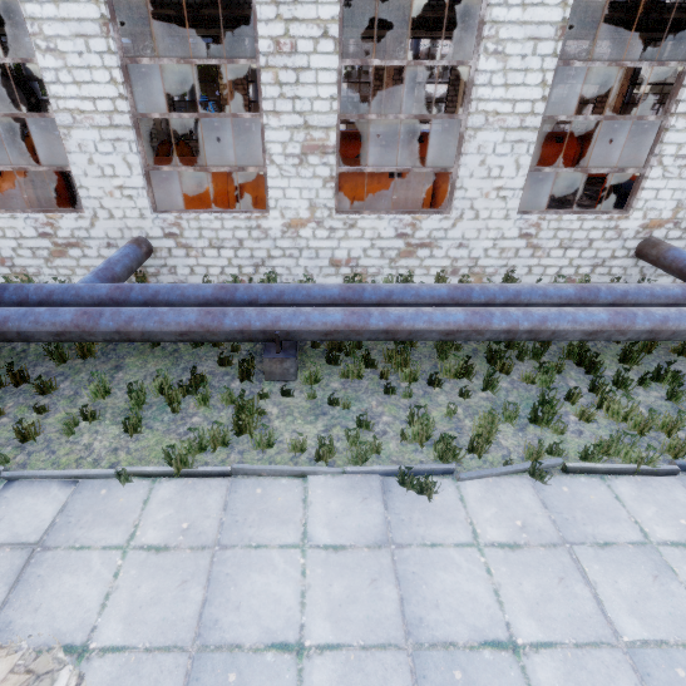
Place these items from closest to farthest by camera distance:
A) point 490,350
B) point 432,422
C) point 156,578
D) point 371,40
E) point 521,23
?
point 156,578 < point 432,422 < point 490,350 < point 521,23 < point 371,40

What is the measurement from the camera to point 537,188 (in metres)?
20.7

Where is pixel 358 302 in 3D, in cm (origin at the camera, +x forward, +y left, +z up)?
(753, -26, 73)

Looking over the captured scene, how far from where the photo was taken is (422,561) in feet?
14.4

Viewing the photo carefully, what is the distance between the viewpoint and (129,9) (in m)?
21.1

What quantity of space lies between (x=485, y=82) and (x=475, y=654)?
10000 millimetres

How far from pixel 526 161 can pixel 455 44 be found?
1890 cm

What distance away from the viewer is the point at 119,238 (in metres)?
10.00

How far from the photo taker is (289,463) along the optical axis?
18.0ft

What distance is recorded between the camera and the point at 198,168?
372 inches

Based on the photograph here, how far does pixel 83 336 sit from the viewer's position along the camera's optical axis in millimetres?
6398

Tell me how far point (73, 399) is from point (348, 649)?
5.71 m

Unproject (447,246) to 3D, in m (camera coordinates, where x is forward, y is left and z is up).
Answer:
(10.66, -2.66, 2.47)

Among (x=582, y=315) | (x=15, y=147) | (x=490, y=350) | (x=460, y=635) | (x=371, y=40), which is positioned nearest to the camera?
(x=460, y=635)

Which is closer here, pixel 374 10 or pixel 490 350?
pixel 490 350

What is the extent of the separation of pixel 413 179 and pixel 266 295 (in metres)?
7.54

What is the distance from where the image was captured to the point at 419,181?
12671 mm

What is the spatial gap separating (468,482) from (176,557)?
12.2 feet

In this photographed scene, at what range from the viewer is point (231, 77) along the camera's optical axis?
906 inches

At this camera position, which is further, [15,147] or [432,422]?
[15,147]

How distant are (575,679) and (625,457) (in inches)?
127

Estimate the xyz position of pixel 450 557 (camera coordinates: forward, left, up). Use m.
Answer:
(4.44, -1.19, -2.40)

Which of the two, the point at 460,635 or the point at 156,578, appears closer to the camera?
the point at 460,635
